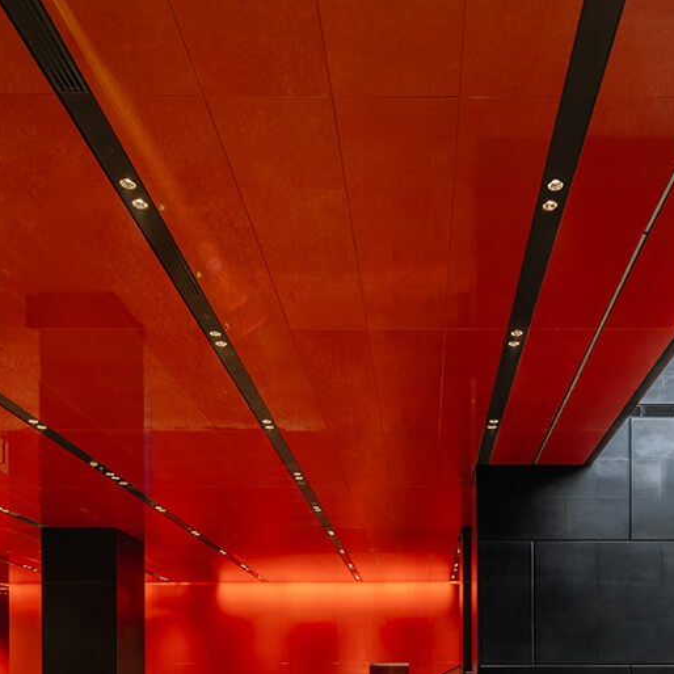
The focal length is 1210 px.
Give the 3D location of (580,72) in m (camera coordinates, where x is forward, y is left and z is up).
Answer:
(5.78, -1.15, 1.24)

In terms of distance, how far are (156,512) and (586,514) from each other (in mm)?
7792

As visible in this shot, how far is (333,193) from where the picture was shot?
23.5 ft

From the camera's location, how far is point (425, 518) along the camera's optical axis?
22097 millimetres

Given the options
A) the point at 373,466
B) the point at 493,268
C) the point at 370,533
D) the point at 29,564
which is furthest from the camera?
the point at 29,564

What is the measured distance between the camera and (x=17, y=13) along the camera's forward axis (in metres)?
5.16

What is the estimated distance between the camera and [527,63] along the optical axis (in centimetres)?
568

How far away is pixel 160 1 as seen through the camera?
5.10 meters

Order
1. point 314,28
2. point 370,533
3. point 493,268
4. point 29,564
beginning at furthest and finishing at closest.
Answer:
1. point 29,564
2. point 370,533
3. point 493,268
4. point 314,28

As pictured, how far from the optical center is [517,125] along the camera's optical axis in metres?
6.31

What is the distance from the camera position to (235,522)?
72.1 feet

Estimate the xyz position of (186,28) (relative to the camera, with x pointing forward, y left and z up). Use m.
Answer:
(5.30, 0.65, 1.34)

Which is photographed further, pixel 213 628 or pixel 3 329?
pixel 213 628

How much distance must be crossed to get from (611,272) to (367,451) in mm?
7112

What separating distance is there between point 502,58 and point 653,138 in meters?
1.34

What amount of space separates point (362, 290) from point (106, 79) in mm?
3527

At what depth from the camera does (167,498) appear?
19.0 meters

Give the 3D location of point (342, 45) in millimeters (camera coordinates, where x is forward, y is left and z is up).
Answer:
(5464, -26, 1300)

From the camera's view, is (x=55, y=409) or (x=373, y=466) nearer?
(x=55, y=409)

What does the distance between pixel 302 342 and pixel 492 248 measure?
2615 millimetres

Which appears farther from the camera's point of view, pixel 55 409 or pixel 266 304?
pixel 55 409

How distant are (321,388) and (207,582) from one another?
2457cm

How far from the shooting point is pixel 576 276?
344 inches
